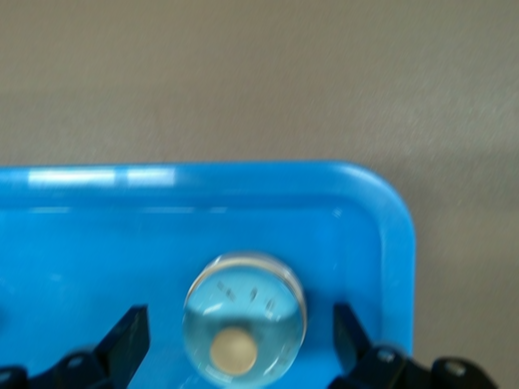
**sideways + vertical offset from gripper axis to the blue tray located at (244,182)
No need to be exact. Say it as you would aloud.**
right by zero centimetres, then up by seven centimetres

